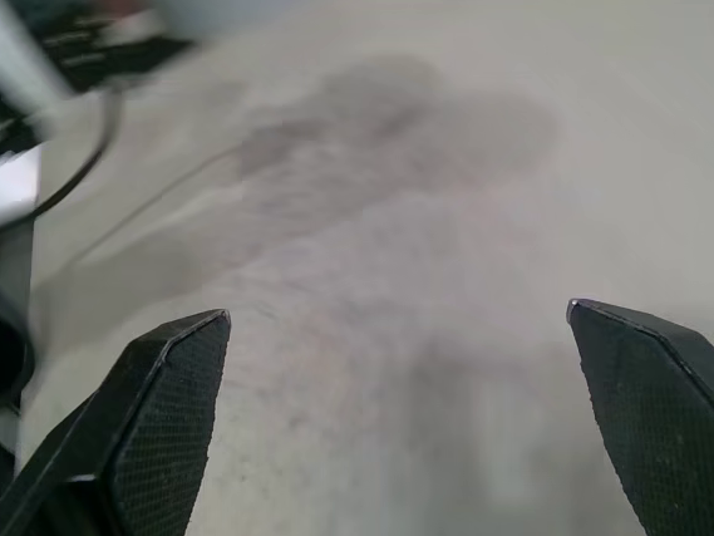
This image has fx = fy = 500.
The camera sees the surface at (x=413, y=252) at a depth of 24.9cm.
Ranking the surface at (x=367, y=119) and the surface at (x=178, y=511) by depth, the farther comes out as the surface at (x=367, y=119).
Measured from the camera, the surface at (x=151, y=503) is 6.5cm away.
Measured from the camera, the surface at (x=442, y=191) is 27.3cm away.
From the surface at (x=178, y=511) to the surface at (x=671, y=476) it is 7.2cm.
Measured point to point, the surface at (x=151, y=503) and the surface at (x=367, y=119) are 30.5cm apart.
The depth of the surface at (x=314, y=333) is 23.1cm.
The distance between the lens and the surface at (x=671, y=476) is 6.8cm.
